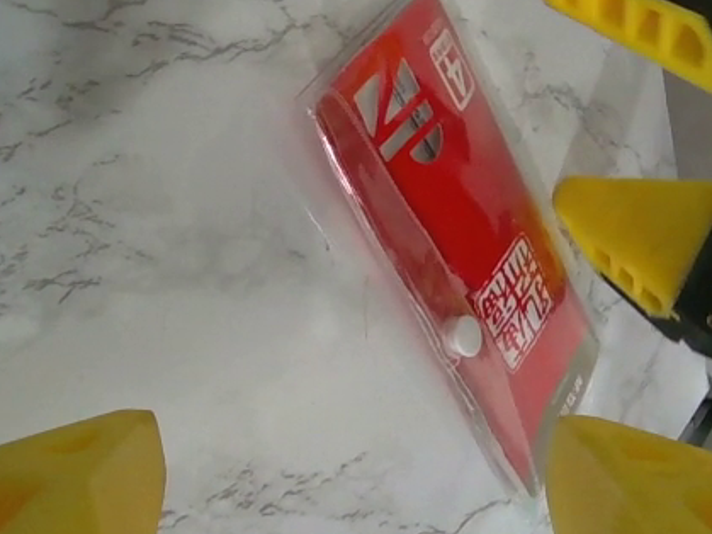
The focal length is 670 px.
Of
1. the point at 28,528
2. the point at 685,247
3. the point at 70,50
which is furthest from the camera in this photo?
the point at 685,247

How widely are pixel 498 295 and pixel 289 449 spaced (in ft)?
0.292

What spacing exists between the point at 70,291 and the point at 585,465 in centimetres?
9.5

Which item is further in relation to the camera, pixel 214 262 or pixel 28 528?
pixel 214 262

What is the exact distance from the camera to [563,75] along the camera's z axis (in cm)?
27.2

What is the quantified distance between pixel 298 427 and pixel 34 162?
0.284 feet

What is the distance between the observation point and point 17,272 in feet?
0.391

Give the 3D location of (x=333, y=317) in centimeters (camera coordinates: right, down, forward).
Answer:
(-0.6, 1.3, 17.6)

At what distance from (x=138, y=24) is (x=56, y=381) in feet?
0.242

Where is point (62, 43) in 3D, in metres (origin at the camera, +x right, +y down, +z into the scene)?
(-0.057, -0.043, 0.125)

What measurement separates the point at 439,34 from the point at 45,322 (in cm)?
13.9

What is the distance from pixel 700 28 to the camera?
14.1cm

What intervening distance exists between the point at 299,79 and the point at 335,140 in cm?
1.8

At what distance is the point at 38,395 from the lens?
122 millimetres

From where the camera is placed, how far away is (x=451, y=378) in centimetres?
20.9

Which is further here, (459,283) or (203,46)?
(459,283)

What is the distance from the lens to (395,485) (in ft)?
0.630

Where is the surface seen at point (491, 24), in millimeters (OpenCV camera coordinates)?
(49, -87, 234)

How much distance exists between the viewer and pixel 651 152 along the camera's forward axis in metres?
0.342

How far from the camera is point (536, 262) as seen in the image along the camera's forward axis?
236 millimetres

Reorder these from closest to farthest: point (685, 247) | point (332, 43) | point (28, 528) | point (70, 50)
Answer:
1. point (28, 528)
2. point (70, 50)
3. point (332, 43)
4. point (685, 247)

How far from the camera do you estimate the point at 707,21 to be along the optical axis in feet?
0.454

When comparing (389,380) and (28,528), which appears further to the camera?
(389,380)
